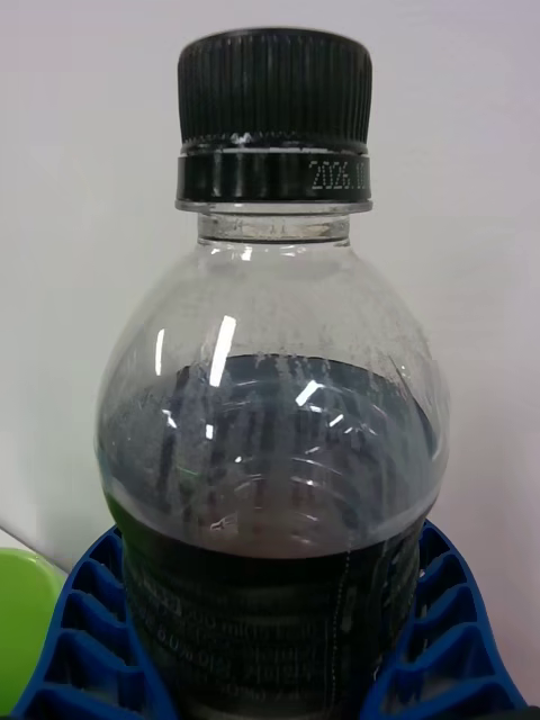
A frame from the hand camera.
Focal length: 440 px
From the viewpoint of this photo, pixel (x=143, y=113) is 24cm away.
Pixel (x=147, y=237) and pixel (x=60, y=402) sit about 20cm from each other.
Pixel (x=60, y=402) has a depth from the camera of 39cm.
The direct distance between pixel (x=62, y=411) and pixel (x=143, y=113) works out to 26cm.
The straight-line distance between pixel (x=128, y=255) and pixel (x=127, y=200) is 3cm.
